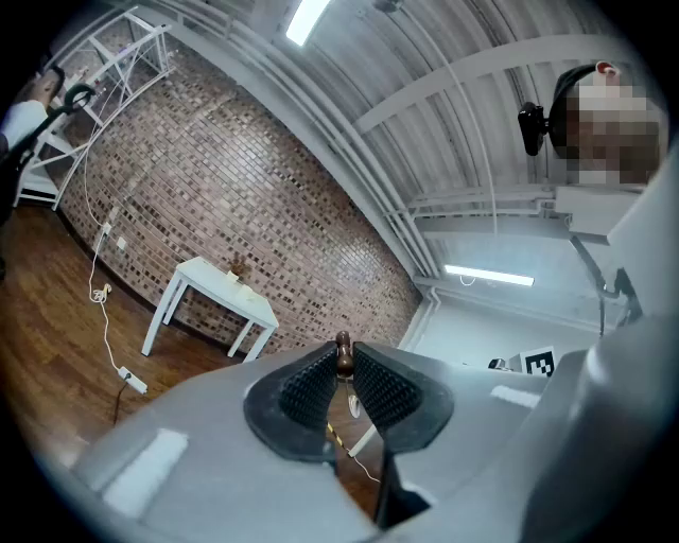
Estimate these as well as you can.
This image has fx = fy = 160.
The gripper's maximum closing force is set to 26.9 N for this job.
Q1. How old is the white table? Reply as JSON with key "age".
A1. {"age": "can't tell from the photo"}

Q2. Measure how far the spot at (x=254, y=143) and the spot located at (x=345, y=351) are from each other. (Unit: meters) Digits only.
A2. 1.99

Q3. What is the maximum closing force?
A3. 26.9 N

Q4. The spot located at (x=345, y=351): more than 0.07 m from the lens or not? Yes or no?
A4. Yes.

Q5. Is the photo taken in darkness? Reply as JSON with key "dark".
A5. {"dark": false}

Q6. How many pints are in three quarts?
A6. There are six pints in three quarts.

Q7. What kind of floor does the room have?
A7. The room has a brown, wood-look floor.

